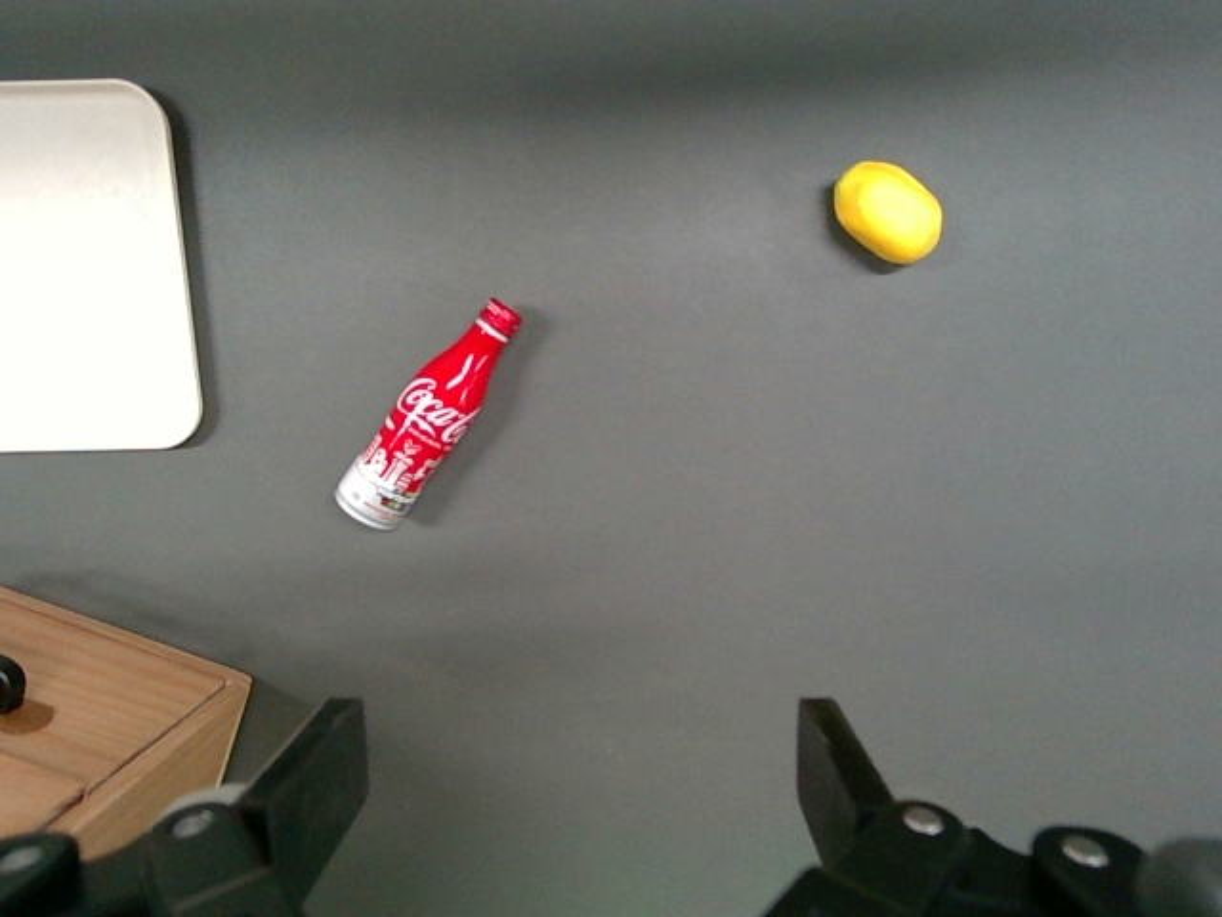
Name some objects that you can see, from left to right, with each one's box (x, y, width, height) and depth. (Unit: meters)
- wooden box: [0, 588, 250, 270]; 0.505 m
- white tray: [0, 80, 202, 373]; 0.558 m
- red Coca-Cola bottle: [334, 298, 187, 233]; 0.512 m
- yellow lemon: [834, 160, 109, 104]; 0.495 m

